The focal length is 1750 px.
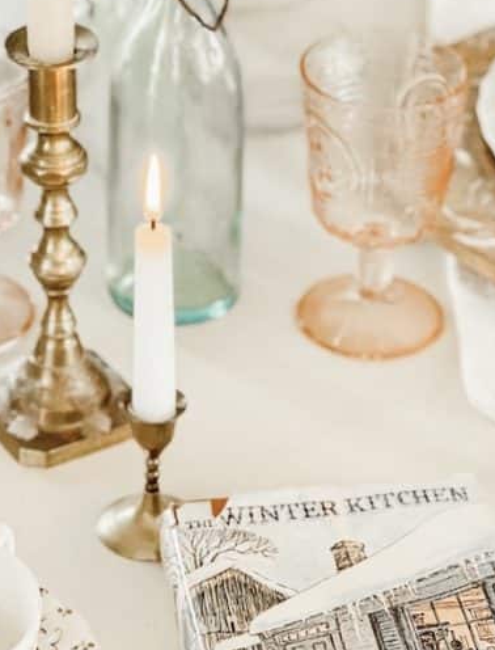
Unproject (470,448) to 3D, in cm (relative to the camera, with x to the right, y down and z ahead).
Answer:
(13, 7, 104)

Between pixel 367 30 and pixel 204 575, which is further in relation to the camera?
pixel 367 30

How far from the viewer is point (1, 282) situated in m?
1.16

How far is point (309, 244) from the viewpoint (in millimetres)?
1220

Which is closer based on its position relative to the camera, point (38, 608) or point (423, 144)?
point (38, 608)

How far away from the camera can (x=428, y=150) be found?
107 cm

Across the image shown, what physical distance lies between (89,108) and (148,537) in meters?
0.43

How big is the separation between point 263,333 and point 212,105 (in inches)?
5.9

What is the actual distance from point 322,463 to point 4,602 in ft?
0.83

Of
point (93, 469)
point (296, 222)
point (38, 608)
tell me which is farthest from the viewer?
point (296, 222)

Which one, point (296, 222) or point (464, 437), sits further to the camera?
point (296, 222)

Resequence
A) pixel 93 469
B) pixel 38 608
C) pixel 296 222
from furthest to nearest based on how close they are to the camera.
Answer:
pixel 296 222
pixel 93 469
pixel 38 608

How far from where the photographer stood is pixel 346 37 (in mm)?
1133

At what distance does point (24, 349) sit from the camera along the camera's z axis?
1.11 m

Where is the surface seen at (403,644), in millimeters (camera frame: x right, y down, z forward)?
(75, 154, 850)

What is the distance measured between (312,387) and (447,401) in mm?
83

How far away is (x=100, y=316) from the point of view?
1.15 m

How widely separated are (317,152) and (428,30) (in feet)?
1.22

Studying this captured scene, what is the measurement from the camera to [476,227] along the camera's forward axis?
3.78ft

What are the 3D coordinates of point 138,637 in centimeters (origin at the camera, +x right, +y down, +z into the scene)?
(-6, 16, 90)

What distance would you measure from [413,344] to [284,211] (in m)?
0.18

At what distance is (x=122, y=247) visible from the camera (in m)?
1.15

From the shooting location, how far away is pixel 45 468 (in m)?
1.02
